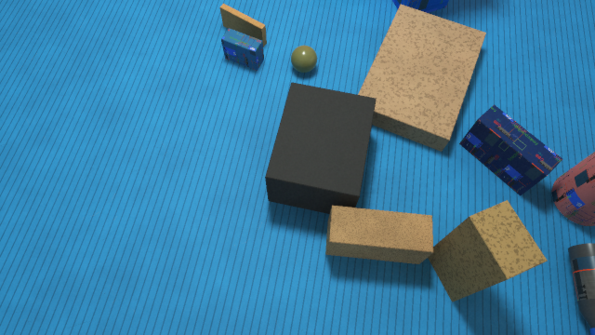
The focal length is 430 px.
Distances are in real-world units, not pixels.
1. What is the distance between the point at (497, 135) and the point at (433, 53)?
about 0.163 m
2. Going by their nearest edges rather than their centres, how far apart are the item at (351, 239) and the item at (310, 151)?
about 0.006 m
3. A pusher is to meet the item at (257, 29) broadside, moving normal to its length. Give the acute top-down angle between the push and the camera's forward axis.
about 33 deg
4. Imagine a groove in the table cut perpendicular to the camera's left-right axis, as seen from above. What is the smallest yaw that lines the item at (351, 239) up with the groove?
about 86 deg
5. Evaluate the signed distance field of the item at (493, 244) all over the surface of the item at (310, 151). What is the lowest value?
about 0.100 m
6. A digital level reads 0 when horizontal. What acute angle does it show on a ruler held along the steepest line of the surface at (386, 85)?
about 0 deg
